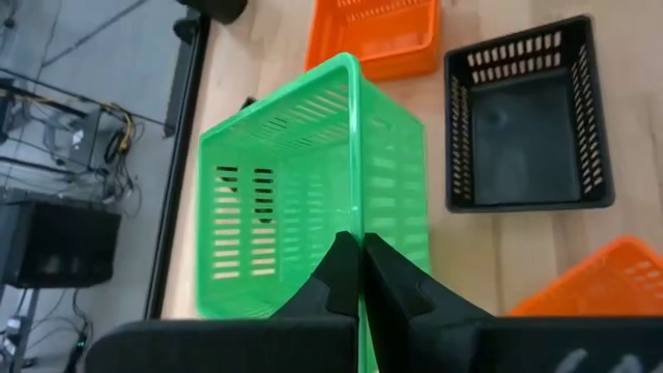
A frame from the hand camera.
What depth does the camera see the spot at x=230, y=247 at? approx. 210 millimetres
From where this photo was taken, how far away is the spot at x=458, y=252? approx. 321 millimetres
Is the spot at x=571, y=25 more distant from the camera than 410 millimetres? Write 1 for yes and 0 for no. 0
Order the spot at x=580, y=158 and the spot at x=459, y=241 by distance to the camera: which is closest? the spot at x=580, y=158
